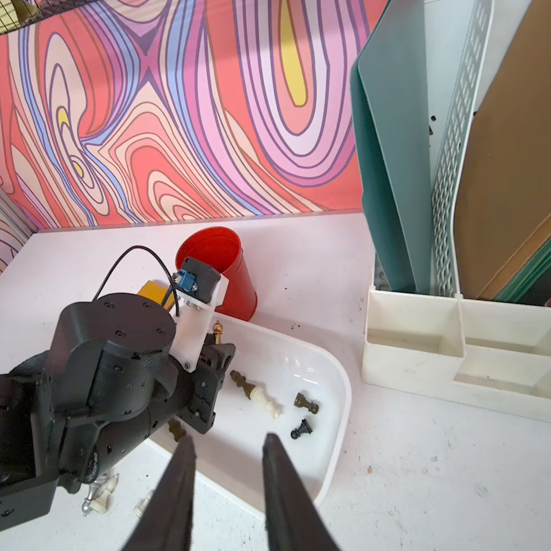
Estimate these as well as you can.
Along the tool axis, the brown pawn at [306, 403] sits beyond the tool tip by eight inches.
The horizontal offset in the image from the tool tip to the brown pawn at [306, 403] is three inches to the right.
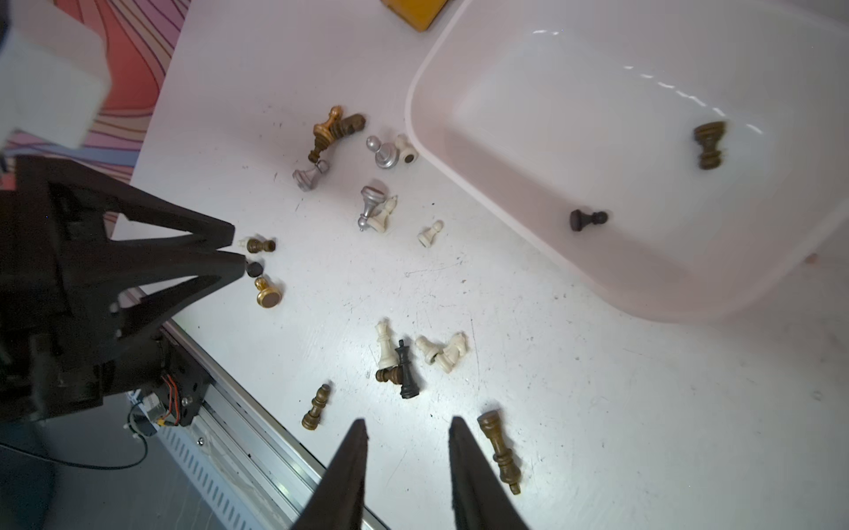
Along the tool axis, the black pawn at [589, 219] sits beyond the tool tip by six inches.
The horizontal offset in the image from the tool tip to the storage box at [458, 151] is two inches to the right.
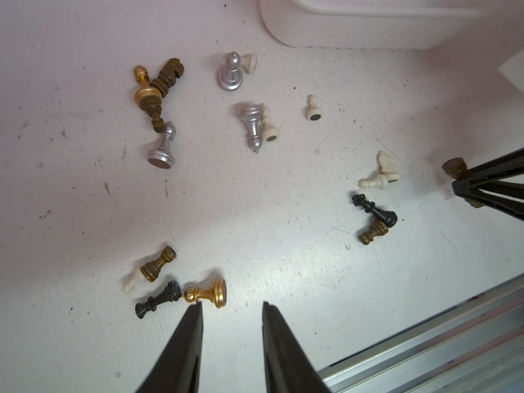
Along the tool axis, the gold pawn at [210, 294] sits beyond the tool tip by three inches.
